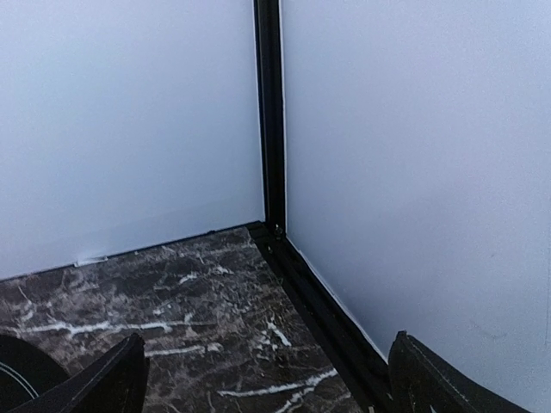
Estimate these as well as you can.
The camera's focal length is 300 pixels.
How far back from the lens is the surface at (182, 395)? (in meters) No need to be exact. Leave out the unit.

0.24

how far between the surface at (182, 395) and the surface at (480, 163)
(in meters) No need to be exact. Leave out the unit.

0.32

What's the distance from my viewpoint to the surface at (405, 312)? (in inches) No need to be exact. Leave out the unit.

10

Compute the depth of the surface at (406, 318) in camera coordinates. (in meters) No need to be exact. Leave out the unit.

0.26

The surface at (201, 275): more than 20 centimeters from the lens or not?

Yes.

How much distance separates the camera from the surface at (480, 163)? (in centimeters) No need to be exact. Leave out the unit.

16

